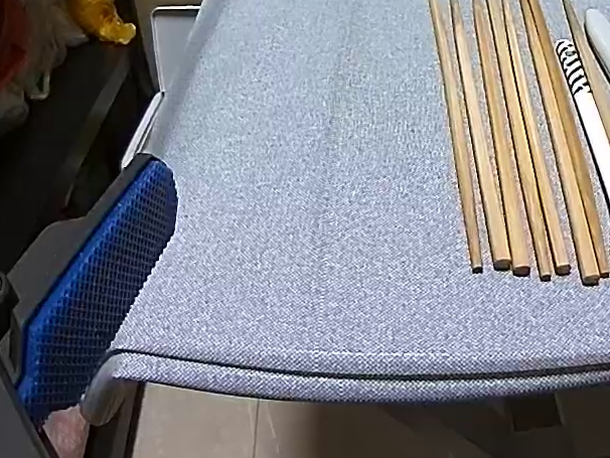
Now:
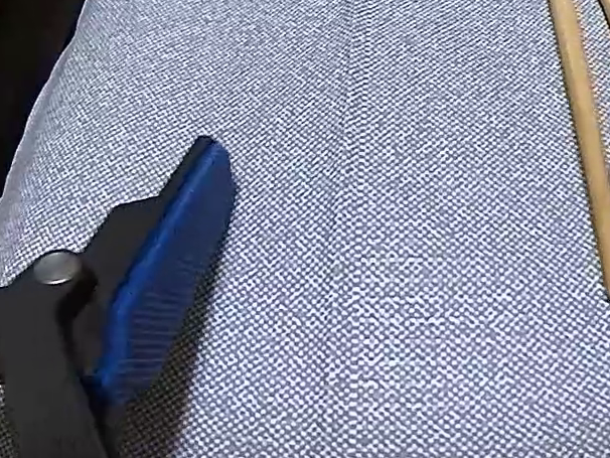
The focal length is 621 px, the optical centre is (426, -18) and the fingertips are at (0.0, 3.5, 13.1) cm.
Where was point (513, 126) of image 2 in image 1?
[417, 195]
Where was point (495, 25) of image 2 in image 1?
[411, 144]
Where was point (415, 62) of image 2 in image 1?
[364, 161]
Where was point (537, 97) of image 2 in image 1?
[436, 183]
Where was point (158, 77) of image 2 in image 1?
[224, 160]
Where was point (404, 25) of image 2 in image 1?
[358, 142]
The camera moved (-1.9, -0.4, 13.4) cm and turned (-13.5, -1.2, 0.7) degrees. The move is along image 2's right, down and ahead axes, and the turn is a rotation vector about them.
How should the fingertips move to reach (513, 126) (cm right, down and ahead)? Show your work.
Match in image 1: (417, 195)
Lens distortion: too large to triangulate
Depth by eye ≈ 13.2 cm
Right of the camera = (x - centre x) × depth / focal length = (513 - 426) × 13.2 / 621 = 1.8 cm
Down from the camera = (y - centre y) × depth / focal length = (126 - (-18)) × 13.2 / 621 = 3.1 cm
Offset = (right, down, depth) - fingertips = (1.8, 3.1, 13.2) - (0.0, 3.5, 13.1) = (1.8, -0.4, 0.1) cm
Would closing now pinch that exact spot? yes
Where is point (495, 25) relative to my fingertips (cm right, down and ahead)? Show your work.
Match in image 1: (411, 144)
Lens distortion: small
Without the rotation = (411, 144) rotated by (13.5, 1.2, -0.7) degrees = (425, -6)
Disparity in x = 425 - 495 = -70 px
Pixels from centre = 425 - 426 = -1 px
Depth = (focal length × move right - pixels from centre × move ahead) / disparity = (621 × (-1.9) - (-1) × 13.4) / (-70) = (-1179.9 - (-13.4)) / (-70) = -1166.5 / (-70) = 16.7 cm
Right of the camera = (x - centre x) × depth / focal length = (495 - 426) × 16.7 / 621 = 1.9 cm
Down from the camera = (y - centre y) × depth / focal length = (25 - (-18)) × 16.7 / 621 = 1.2 cm
Offset = (right, down, depth) - fingertips = (1.9, 1.2, 16.7) - (0.0, 3.5, 13.1) = (1.9, -2.3, 3.6) cm
Would closing now pinch that exact spot? no
